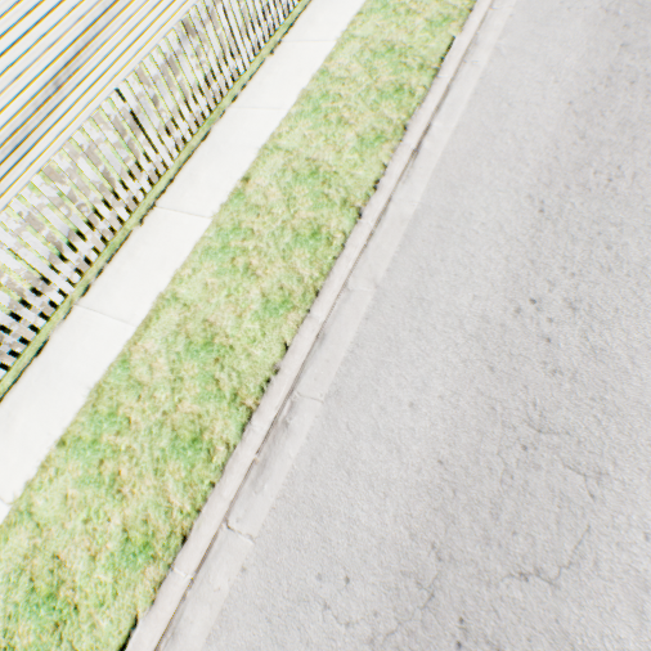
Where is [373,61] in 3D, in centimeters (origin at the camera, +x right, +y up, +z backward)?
(70, 397, -652)

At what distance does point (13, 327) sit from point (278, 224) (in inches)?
139

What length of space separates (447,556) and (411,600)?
410 mm

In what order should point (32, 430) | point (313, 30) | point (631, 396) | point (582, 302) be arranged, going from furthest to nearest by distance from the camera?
point (313, 30), point (32, 430), point (582, 302), point (631, 396)

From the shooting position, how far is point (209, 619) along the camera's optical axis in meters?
3.12

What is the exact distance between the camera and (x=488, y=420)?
3528mm

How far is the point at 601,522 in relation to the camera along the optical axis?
9.86 ft

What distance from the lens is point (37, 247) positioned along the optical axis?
4873 millimetres

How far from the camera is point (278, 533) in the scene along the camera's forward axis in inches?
133

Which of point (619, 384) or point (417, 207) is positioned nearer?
point (619, 384)

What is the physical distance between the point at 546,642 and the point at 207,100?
7787mm

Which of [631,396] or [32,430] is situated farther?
[32,430]

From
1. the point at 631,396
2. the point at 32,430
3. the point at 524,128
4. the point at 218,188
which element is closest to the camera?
the point at 631,396

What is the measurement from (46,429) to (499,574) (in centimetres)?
455

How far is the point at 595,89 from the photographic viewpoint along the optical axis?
17.4 feet

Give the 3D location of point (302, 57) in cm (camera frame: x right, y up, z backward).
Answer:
(-41, 444, -708)

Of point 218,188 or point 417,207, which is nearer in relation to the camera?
point 417,207

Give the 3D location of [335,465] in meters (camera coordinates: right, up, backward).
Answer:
(0.07, -1.23, -3.58)

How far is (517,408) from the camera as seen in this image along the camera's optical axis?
139 inches

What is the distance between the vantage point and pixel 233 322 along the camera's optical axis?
4482mm

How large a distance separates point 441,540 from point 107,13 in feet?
33.5

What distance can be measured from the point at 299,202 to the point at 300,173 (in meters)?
0.56

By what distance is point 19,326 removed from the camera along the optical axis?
16.0 feet
